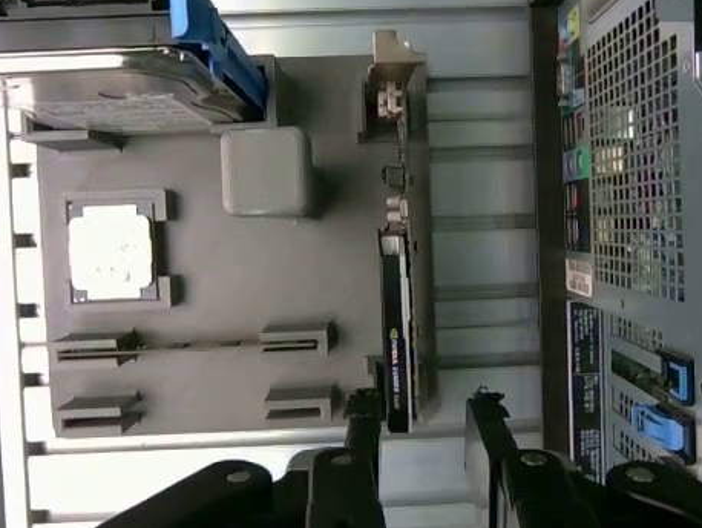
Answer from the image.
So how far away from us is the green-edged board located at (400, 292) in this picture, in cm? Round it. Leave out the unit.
27
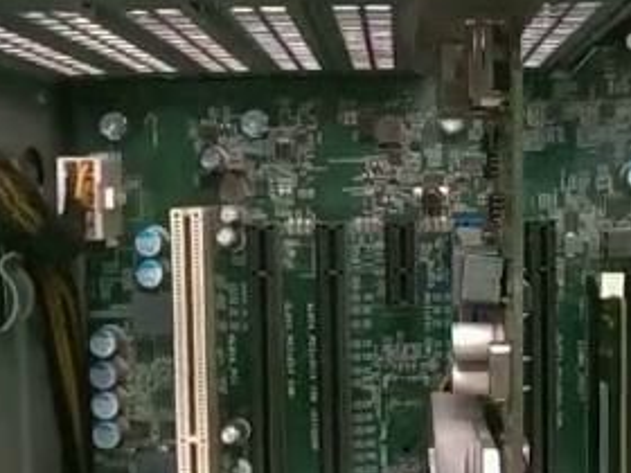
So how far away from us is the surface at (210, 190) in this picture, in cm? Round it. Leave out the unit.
27
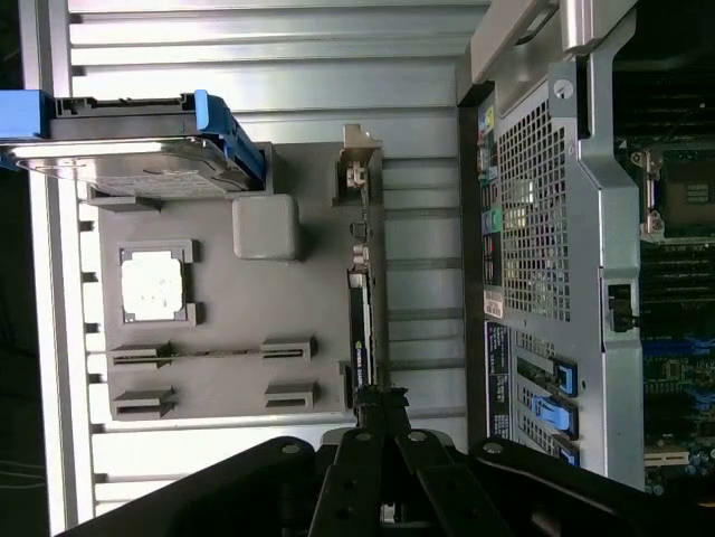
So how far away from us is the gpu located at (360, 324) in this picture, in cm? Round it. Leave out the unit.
27
